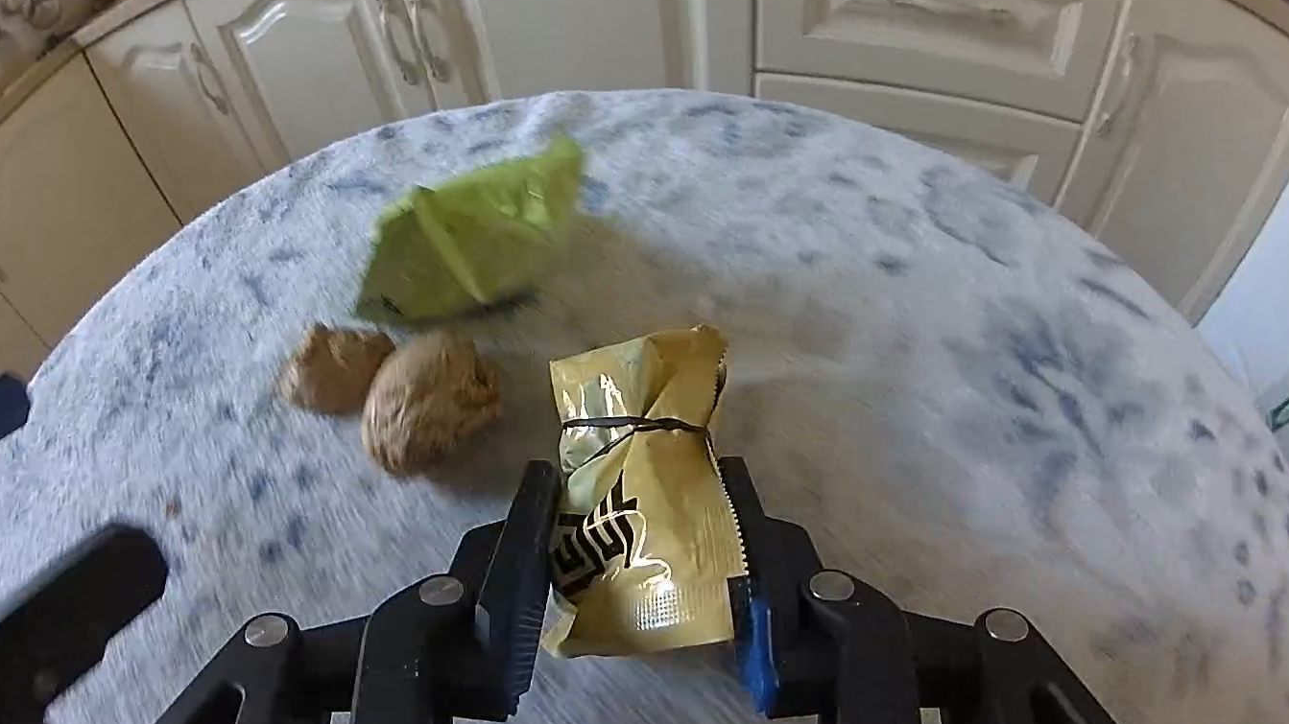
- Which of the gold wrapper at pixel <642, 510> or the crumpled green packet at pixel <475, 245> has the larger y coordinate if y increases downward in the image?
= the gold wrapper
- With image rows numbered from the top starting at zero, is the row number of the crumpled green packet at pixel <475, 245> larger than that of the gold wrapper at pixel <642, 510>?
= no
